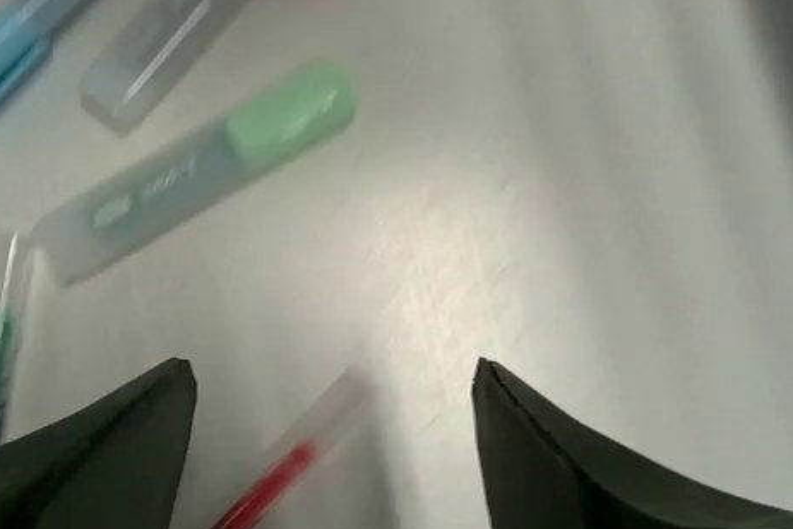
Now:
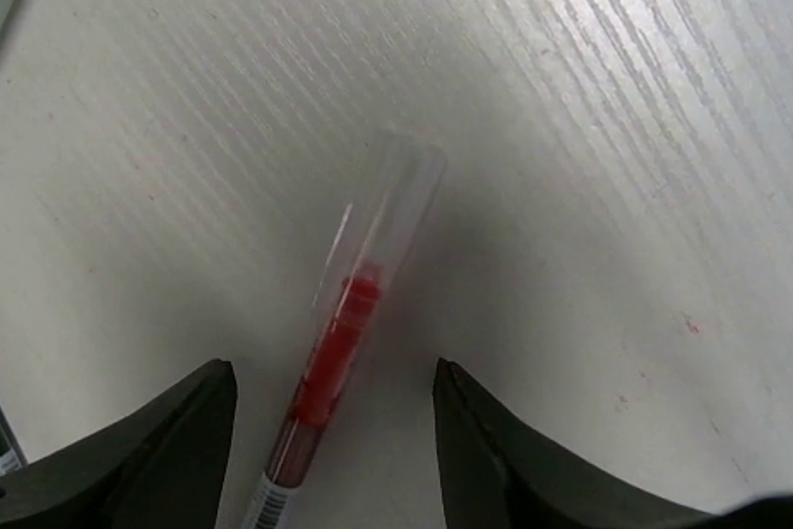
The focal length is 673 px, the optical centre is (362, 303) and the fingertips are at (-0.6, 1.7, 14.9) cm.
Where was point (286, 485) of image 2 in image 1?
out of view
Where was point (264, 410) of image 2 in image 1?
[203, 513]
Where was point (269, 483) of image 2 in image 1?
out of view
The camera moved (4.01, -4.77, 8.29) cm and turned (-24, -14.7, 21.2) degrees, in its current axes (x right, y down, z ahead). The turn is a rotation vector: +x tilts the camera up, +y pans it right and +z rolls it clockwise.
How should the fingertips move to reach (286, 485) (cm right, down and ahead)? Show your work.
In image 1: out of view, so can't triangulate
Depth by eye ≈ 15.7 cm
Right of the camera = (x - centre x) * depth / focal length = (286 - 362) * 15.7 / 673 = -1.8 cm
Down from the camera = (y - centre y) * depth / focal length = (485 - 303) * 15.7 / 673 = 4.2 cm
Offset = (right, down, depth) - fingertips = (-1.8, 4.2, 15.7) - (-0.6, 1.7, 14.9) = (-1.2, 2.5, 0.8) cm
If I closed now, would that point be between the fingertips? no
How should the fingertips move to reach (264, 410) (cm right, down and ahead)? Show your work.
In image 1: (203, 513)
Lens distortion: small
Corrected for the turn = (203, 513) rotated by (24, 14.7, -21.2) degrees = (411, 237)
Disparity in y = 237 - 410 = -173 px
Pixels from centre = 237 - 303 = -66 px
Depth = (focal length * move down - pixels from centre * move ahead) / disparity = (673 * (-4.77) - (-66) * 8.29) / (-173) = (-3210.21 - (-547.14)) / (-173) = -2663.07 / (-173) = 15.4 cm
Right of the camera = (x - centre x) * depth / focal length = (264 - 362) * 15.4 / 673 = -2.2 cm
Down from the camera = (y - centre y) * depth / focal length = (410 - 303) * 15.4 / 673 = 2.4 cm
Offset = (right, down, depth) - fingertips = (-2.2, 2.4, 15.4) - (-0.6, 1.7, 14.9) = (-1.6, 0.7, 0.5) cm
If I closed now, would that point be between the fingertips? yes
